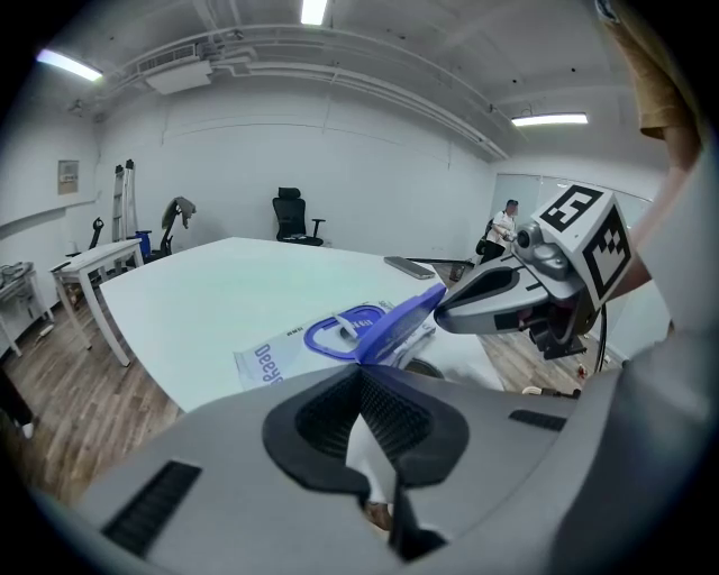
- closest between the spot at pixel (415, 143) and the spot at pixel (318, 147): the spot at pixel (318, 147)
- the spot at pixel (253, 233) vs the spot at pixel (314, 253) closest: the spot at pixel (314, 253)
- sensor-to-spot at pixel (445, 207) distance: 316 centimetres
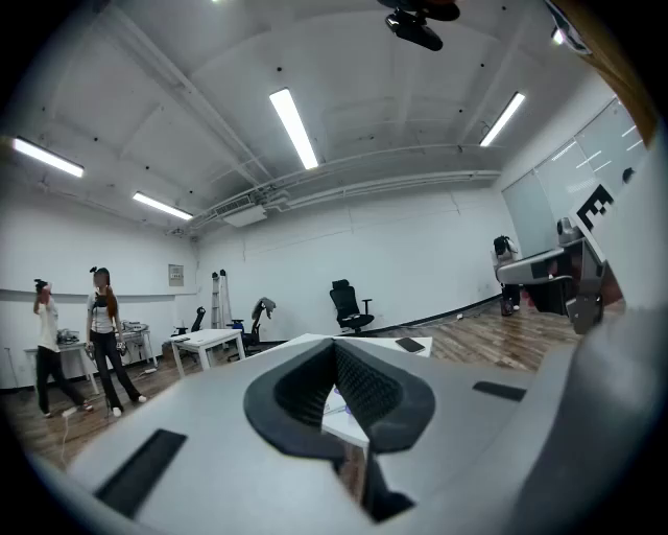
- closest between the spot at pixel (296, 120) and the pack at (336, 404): the pack at (336, 404)
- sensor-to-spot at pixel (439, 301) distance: 278 centimetres
